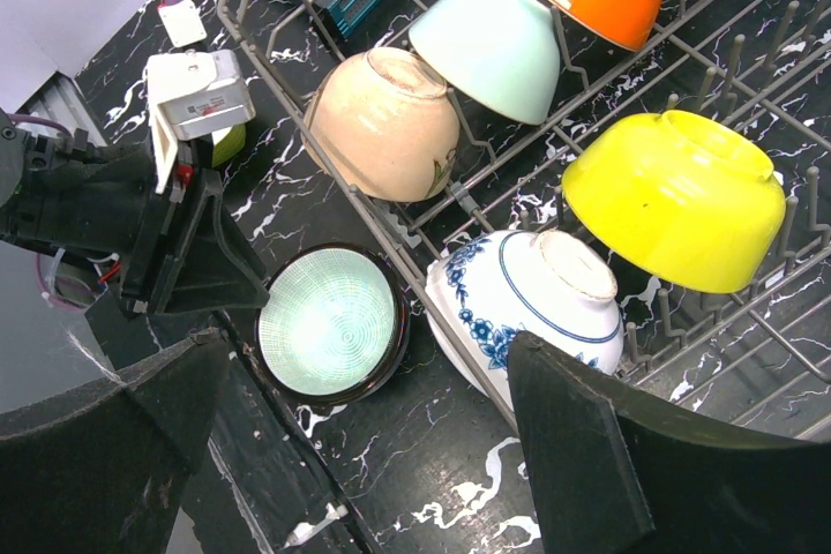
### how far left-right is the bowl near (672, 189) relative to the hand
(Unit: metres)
It comes to 0.141 m right.

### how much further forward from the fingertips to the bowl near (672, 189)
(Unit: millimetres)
I'd say 97 mm.

